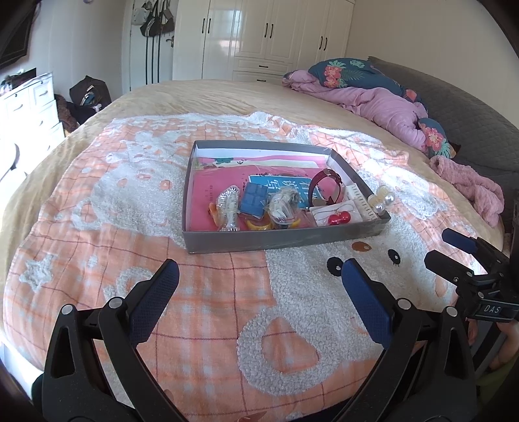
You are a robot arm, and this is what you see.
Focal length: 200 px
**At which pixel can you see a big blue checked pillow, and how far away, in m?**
can't see any big blue checked pillow

